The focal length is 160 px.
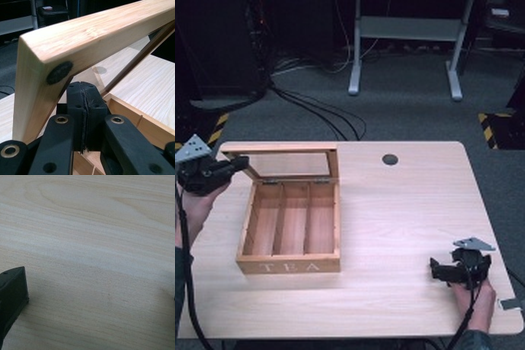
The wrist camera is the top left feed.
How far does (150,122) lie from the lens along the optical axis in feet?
0.989

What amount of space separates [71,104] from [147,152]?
0.133 ft

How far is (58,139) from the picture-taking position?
60 mm

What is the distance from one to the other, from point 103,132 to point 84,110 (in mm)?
14

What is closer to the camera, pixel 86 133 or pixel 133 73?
pixel 86 133

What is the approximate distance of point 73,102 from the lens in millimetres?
85

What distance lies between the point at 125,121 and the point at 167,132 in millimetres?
252

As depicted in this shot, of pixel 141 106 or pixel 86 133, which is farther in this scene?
pixel 141 106

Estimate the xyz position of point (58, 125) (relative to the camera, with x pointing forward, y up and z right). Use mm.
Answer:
(69, -17, -13)

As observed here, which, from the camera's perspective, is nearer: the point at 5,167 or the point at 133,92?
the point at 5,167

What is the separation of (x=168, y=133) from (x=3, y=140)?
1.050ft

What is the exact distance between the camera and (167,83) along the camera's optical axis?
21.01 inches

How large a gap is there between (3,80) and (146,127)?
4.909ft

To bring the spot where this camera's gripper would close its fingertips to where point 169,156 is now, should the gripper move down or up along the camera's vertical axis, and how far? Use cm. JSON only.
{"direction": "down", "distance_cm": 1.7}

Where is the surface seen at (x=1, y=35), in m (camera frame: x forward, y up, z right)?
(2.027, 0.716, -1.172)

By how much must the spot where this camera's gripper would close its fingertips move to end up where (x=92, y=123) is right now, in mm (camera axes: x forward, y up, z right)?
(-34, -10, 8)

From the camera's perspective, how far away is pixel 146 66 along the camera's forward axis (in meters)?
0.605

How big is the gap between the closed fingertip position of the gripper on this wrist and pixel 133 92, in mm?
393

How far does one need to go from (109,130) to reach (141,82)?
1.576 ft

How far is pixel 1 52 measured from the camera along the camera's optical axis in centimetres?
192.9

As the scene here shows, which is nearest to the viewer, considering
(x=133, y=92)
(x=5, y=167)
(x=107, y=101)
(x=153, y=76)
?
(x=5, y=167)

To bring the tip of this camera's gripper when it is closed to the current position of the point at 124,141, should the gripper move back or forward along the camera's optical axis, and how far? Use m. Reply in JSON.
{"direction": "back", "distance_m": 0.051}

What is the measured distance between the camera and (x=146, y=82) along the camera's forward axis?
0.526 m

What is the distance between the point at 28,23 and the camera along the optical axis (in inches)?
74.39

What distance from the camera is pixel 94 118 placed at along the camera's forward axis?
79 mm

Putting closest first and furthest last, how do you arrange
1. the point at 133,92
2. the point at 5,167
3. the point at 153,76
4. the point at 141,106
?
the point at 5,167 → the point at 141,106 → the point at 133,92 → the point at 153,76

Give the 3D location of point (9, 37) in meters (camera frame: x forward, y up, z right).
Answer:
(2.126, 0.714, -1.117)
